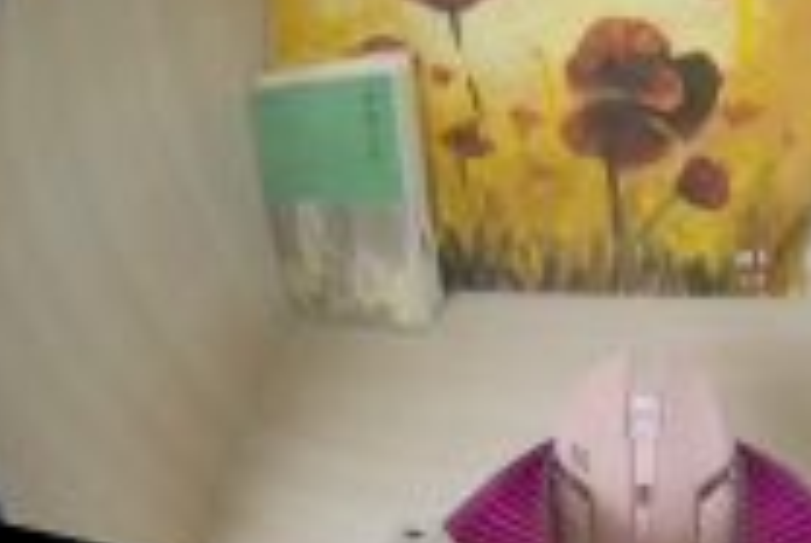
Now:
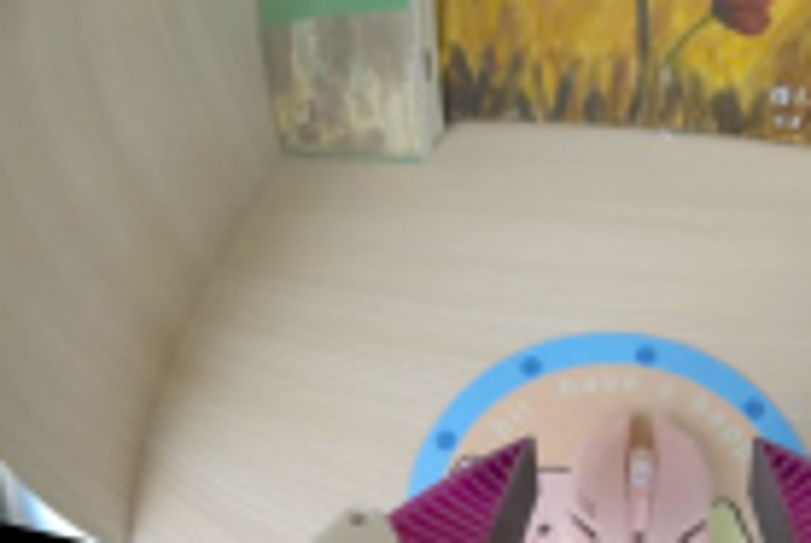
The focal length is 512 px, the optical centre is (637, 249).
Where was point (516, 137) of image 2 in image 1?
[510, 305]
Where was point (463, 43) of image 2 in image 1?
[456, 225]
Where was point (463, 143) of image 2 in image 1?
[463, 311]
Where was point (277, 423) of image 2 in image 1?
out of view
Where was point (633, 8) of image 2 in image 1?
[605, 194]
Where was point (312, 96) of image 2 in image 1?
[321, 269]
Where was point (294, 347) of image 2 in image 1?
[333, 503]
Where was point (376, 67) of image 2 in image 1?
[379, 249]
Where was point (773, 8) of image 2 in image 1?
[732, 182]
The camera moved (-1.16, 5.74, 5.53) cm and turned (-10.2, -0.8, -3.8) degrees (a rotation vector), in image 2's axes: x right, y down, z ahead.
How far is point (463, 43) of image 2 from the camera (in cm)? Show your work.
Match in image 1: (456, 225)
Lens distortion: too large to triangulate
Estimated depth ≈ 37.4 cm
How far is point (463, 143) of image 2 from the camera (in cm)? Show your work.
Match in image 1: (463, 311)
Lens distortion: too large to triangulate
Estimated depth ≈ 40.7 cm
